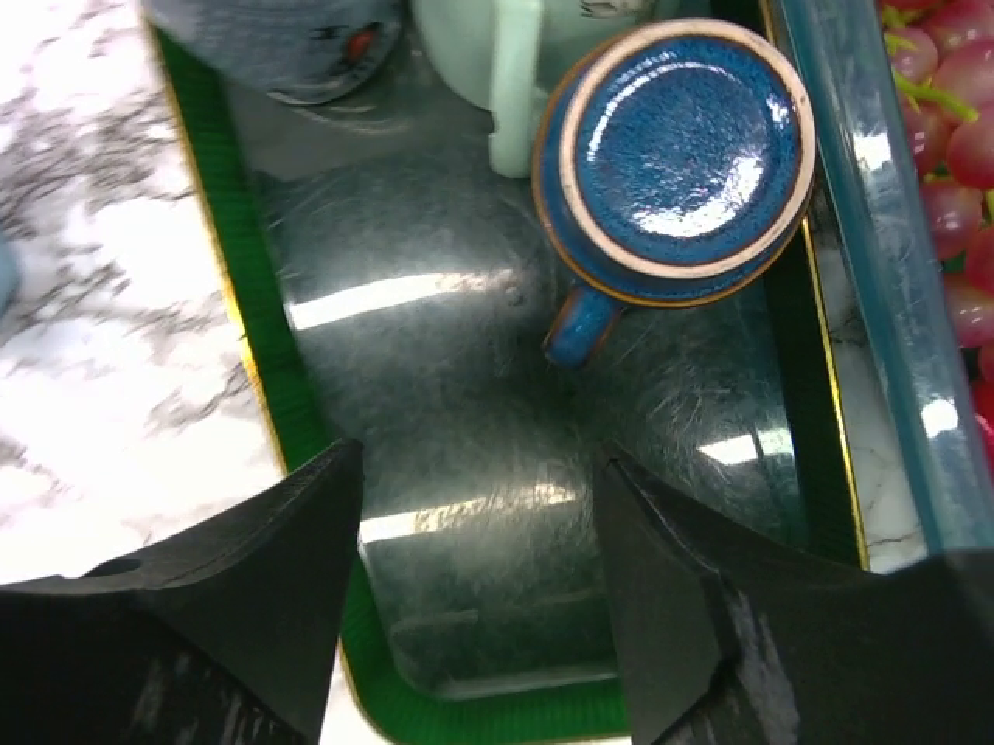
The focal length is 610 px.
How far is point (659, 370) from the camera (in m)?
0.208
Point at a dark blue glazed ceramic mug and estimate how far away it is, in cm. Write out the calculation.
Position in the image: (676, 148)
Edges: (535, 199), (810, 179)
Apparent span = √((810 − 535)² + (199 − 179)²) = 276 px
True span ≈ 5.7 cm
Distance from the camera = focal length × true span ÷ apparent span = 610 × 5.7 ÷ 276 = 12.6 cm
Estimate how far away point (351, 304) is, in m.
0.218
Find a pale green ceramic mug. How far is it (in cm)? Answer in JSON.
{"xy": [513, 64], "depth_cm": 15.2}
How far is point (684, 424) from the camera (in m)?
0.210
